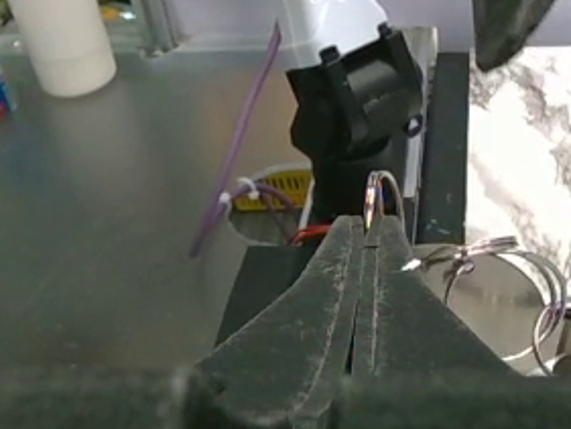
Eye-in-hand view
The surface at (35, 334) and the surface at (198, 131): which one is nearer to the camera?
The surface at (35, 334)
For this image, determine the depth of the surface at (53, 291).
62.1 cm
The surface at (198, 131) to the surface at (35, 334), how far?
24.6 cm
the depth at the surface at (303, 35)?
52.3 cm
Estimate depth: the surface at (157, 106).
80.1 cm
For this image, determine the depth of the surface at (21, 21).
78.2 cm
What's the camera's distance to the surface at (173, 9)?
87.5 cm
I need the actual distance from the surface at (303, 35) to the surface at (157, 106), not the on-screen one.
31.0 cm
